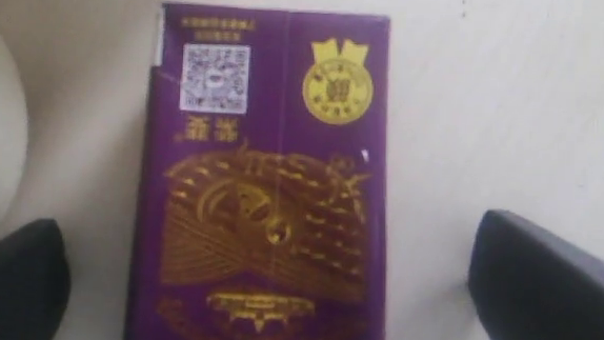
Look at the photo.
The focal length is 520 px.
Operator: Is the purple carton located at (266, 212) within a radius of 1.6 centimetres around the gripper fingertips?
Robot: No.
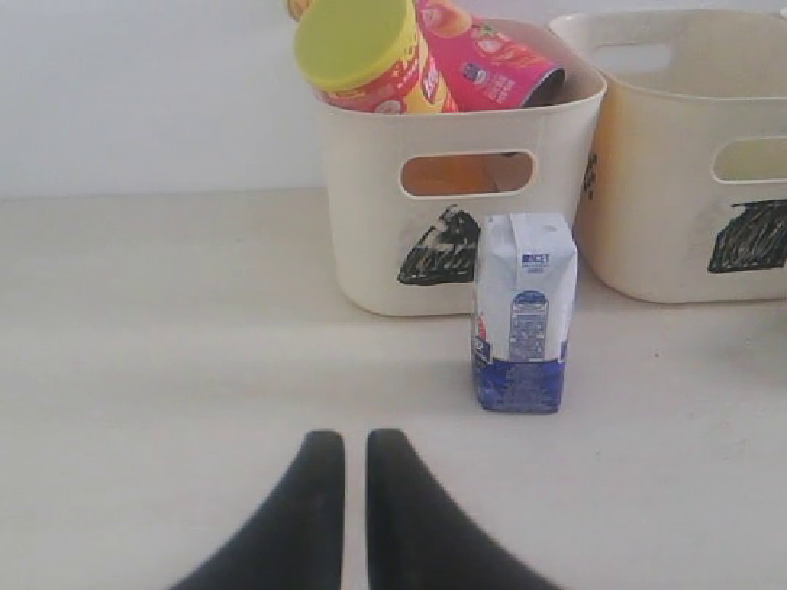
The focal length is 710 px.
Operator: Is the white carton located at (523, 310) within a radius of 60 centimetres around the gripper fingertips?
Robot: Yes.
